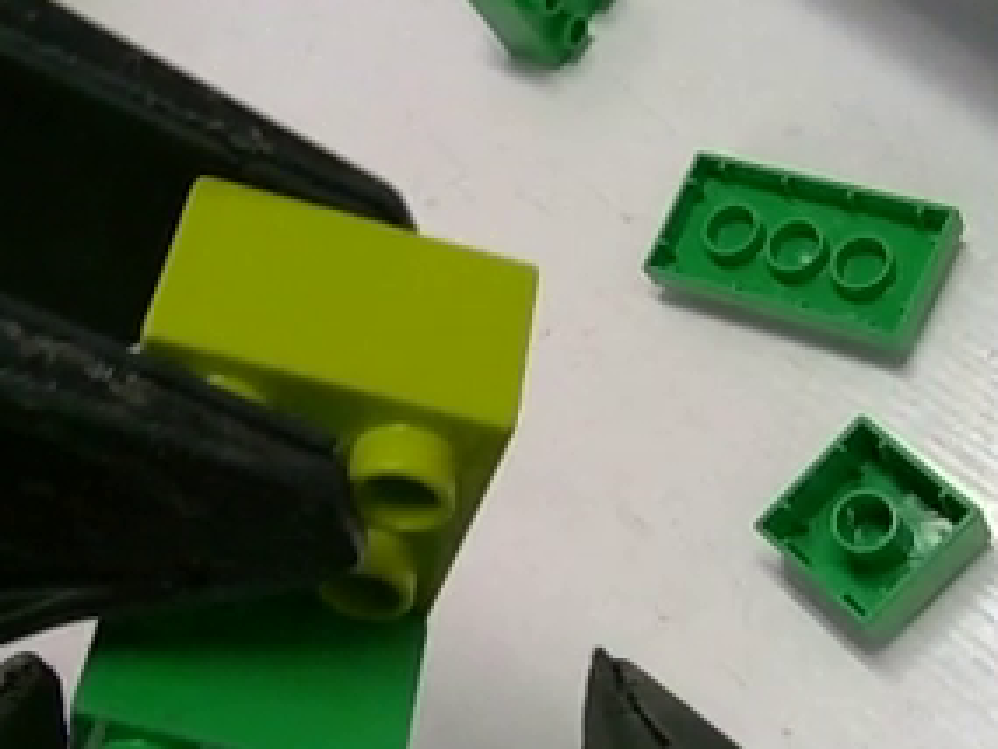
**Drawing a vertical divider line midway between the yellow-green lego @ x=383, y=334 and the square green brick @ x=873, y=526, which side of it is the square green brick @ x=873, y=526 on, right or left?**
right

**To avoid crossing, the arm entering from the image's right edge should take which object, the yellow-green lego @ x=383, y=334 or the square green brick @ x=873, y=526?**
the square green brick

**Suppose you list the objects from nearest to farthest relative to the camera. Is the square green brick @ x=873, y=526 listed earlier than the yellow-green lego @ x=383, y=334?**
no

**If an editor dragged the two together until they overlapped, respecting occlusion by depth, which of the square green brick @ x=873, y=526 or the yellow-green lego @ x=383, y=334 would stay fully visible?**
the yellow-green lego

